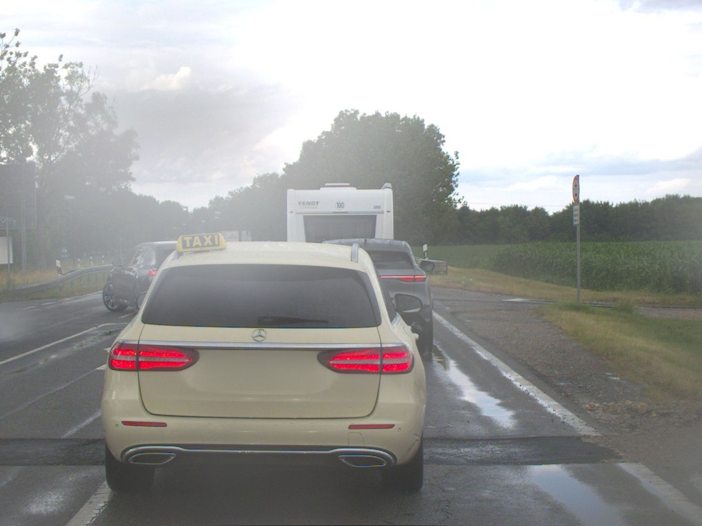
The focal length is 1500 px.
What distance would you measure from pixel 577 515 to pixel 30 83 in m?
58.8

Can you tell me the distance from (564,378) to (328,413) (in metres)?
9.90

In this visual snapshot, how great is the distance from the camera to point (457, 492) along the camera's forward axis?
9.07 m

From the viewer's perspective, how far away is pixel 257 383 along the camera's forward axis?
7763mm

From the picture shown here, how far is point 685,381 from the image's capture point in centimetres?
1613

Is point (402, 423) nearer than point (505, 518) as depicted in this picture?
Yes

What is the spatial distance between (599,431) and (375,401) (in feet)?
14.5

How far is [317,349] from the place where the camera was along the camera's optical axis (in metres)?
7.74

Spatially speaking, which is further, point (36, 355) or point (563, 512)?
point (36, 355)

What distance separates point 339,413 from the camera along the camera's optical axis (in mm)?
7745

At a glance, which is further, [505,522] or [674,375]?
[674,375]

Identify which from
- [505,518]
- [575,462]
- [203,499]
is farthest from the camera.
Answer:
[575,462]

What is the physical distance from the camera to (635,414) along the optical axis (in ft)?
43.3

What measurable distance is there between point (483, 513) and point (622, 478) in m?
1.51

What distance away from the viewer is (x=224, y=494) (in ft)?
25.2

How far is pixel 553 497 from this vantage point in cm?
894

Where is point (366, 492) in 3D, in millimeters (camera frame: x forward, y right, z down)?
(8569, 86, 1297)

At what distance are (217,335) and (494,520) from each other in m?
1.77

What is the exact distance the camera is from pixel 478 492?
9042mm

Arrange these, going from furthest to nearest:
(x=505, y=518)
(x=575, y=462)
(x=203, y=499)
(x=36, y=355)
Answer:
(x=36, y=355), (x=575, y=462), (x=505, y=518), (x=203, y=499)

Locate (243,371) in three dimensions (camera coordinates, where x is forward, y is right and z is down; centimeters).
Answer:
(773, -55, 56)

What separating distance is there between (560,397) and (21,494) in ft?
21.9

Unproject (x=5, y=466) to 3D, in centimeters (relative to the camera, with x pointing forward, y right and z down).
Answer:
(1007, -232, 136)
